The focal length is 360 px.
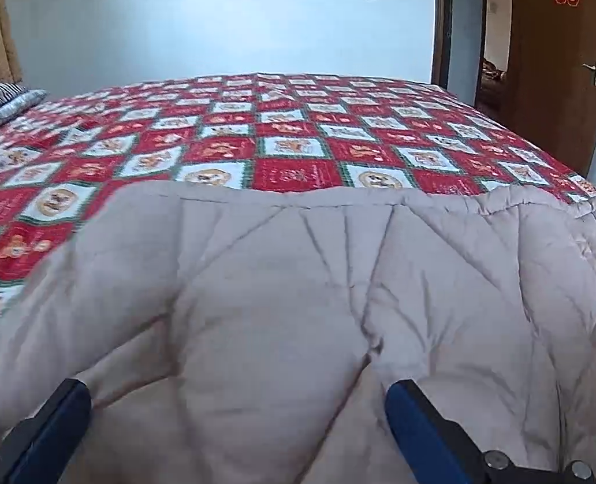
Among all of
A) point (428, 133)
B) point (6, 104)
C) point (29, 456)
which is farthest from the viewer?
point (6, 104)

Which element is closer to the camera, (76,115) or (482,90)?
(76,115)

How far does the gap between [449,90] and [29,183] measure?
4.374 metres

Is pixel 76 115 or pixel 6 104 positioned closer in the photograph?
pixel 76 115

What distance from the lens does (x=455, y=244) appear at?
0.588 feet

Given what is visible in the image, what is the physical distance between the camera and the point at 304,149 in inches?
18.60

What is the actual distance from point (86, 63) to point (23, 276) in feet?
7.020

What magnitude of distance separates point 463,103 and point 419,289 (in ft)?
3.591

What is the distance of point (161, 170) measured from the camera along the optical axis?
43.3 centimetres

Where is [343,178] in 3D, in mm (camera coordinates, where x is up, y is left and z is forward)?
(73, -53, 406)

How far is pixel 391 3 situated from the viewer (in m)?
1.824

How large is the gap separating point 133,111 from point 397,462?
822 millimetres

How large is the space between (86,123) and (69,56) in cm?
166.2

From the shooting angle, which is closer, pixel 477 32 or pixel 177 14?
pixel 177 14

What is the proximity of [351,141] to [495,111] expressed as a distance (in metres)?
4.177

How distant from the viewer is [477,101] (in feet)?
12.571

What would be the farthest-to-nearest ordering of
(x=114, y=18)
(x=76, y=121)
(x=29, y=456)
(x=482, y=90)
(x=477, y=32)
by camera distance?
(x=482, y=90)
(x=477, y=32)
(x=114, y=18)
(x=76, y=121)
(x=29, y=456)

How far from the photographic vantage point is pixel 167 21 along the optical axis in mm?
1716

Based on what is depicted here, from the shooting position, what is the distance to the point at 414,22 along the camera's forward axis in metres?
1.897

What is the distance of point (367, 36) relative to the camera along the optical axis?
1938mm

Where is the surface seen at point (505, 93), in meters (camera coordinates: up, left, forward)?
(1.229, -1.733, 2.366)

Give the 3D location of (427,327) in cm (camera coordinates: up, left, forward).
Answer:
(-3.4, -5.5, 13.9)

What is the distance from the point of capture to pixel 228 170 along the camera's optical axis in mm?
414
